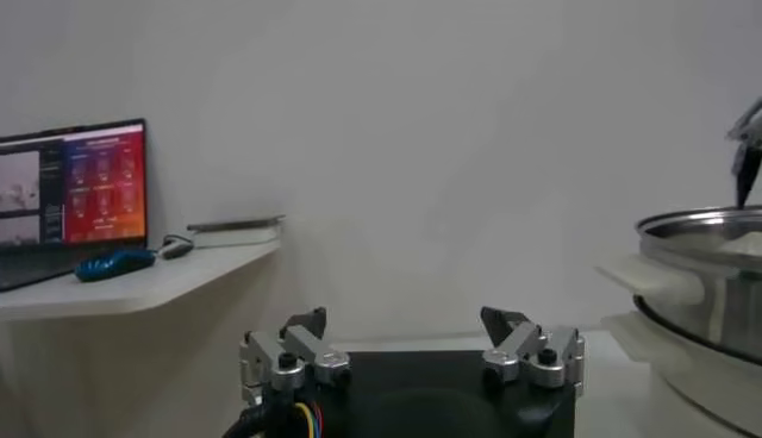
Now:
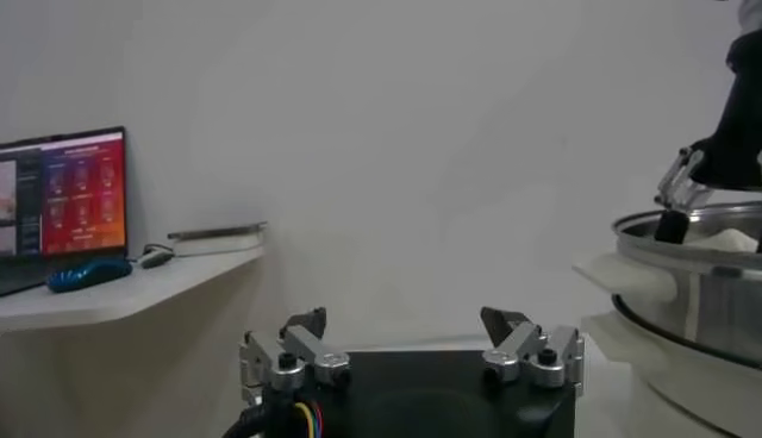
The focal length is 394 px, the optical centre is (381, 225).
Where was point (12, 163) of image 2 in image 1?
[35, 153]
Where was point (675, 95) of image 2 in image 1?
[697, 94]
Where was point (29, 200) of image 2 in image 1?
[51, 190]
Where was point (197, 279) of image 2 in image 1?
[218, 270]
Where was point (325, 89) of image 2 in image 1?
[344, 84]
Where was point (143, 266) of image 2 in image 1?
[164, 256]
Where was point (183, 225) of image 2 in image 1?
[203, 217]
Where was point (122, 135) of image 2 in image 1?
[142, 127]
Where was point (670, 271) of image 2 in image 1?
[697, 274]
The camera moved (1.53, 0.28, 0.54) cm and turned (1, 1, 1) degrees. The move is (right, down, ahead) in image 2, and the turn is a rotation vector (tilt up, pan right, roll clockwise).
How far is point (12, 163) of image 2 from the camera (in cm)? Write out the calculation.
Same point in image 1: (35, 153)
Lens distortion: small
With the camera's turn undone = (35, 153) rotated by (-1, -1, -1) degrees = (23, 165)
Shift in x = 23 - 12 = 11 px
Pixels from centre = 23 - 381 = -358 px
Depth = (focal length * move right - pixels from centre * move ahead) / shift = (394 * 1.53 - (-358) * 0.54) / 11 = (602.82 - (-193.32)) / 11 = 796.14 / 11 = 72.4 cm
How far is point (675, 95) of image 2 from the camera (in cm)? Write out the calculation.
Same point in image 1: (697, 94)
Lens distortion: small
With the camera's turn undone = (697, 94) rotated by (-1, -1, -1) degrees = (682, 98)
Shift in x = 682 - 675 = 7 px, too small to triangulate
Depth by eye: about 61.3 cm
